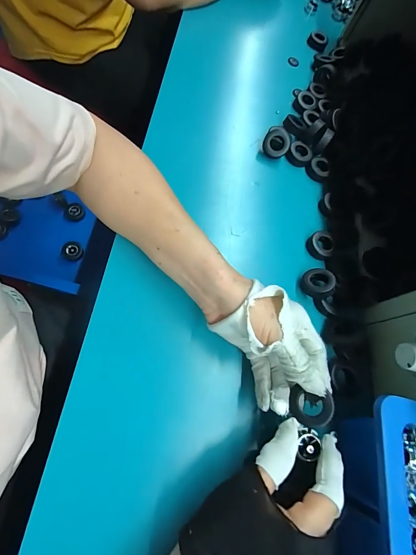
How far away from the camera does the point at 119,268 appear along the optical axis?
0.322 meters

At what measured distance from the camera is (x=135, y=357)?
1.071 ft

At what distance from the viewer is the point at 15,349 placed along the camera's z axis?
0.299 m

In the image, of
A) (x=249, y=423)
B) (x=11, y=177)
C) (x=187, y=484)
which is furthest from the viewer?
(x=249, y=423)

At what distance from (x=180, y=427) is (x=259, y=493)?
115 mm

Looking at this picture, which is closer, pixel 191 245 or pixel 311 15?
pixel 191 245

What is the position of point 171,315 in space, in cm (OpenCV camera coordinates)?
(-4.3, 4.4, 33.7)

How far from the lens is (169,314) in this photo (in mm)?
336

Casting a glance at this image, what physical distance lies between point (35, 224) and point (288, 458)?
1.947 ft

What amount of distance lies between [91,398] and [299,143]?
43.2 centimetres

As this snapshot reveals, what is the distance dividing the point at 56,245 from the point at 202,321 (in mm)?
390

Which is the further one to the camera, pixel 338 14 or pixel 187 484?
pixel 338 14

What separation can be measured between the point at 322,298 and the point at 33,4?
2.482 feet

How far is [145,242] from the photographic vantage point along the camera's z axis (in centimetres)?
28.7

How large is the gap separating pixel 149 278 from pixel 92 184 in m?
0.116

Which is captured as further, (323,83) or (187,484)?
(323,83)

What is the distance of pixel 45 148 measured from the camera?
0.228m

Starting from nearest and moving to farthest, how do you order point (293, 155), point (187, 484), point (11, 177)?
point (11, 177) → point (187, 484) → point (293, 155)

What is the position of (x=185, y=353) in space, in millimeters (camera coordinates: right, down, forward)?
(-26, 87, 334)

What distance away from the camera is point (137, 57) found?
67.1 centimetres

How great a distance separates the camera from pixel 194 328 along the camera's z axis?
33.8 cm

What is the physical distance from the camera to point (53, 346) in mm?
413

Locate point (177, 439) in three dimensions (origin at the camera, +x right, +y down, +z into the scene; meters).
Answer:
(-0.032, 0.164, 0.300)
